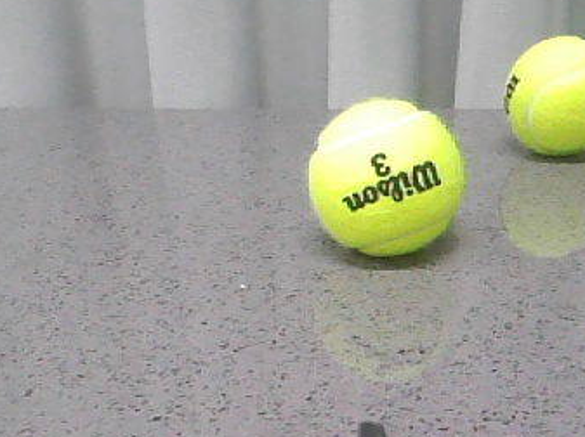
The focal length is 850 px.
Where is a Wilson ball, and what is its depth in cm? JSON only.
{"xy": [387, 177], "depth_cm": 35.7}
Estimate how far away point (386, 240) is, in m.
0.372
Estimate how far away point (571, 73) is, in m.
0.491
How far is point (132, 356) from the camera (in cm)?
31.6
